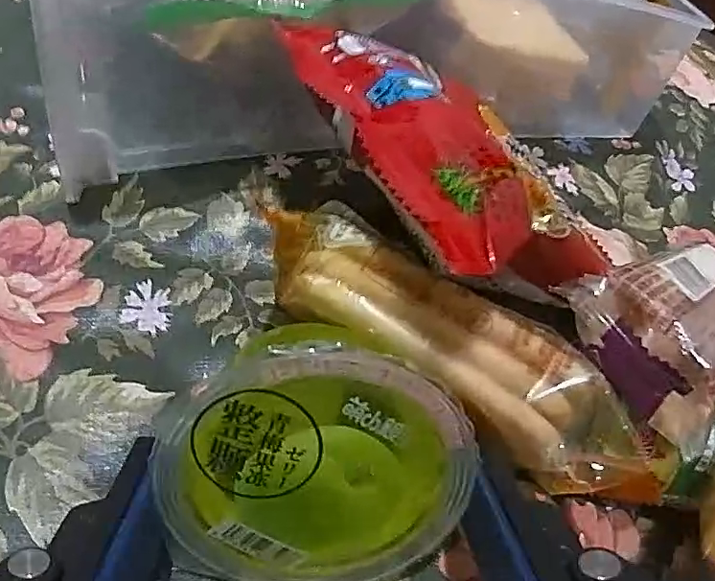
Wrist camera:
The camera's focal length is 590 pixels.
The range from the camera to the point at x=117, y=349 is 14 cm.
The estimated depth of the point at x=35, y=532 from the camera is 11 cm.
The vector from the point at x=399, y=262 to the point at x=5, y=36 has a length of 20 cm.
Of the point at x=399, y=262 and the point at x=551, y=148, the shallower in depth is the point at x=399, y=262.
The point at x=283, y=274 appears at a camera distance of 13 cm.
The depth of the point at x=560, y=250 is 13 cm.
